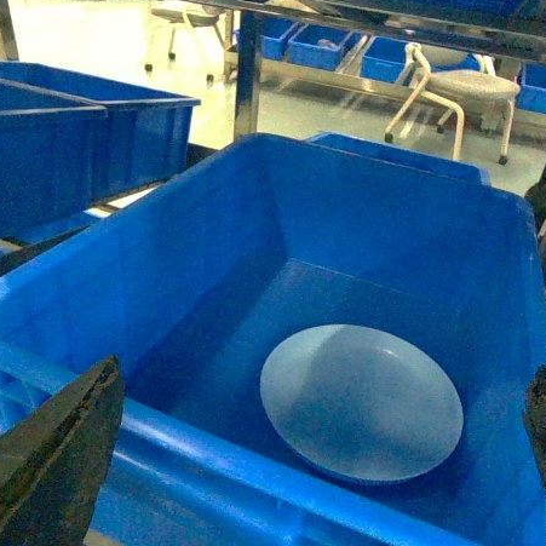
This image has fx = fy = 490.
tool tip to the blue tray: 38.1 cm
